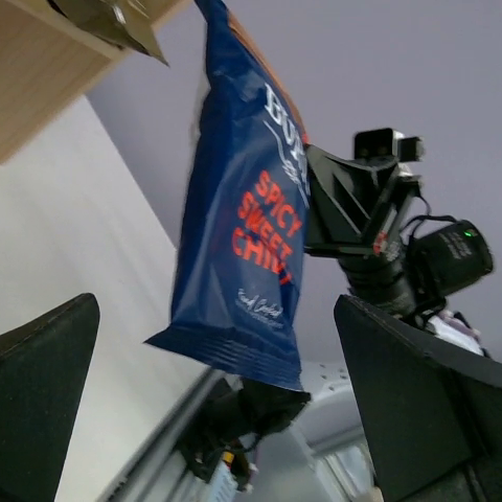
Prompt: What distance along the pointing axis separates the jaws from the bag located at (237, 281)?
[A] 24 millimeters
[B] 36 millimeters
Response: [A] 24 millimeters

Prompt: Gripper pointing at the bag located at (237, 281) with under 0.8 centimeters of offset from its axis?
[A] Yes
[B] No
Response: [B] No

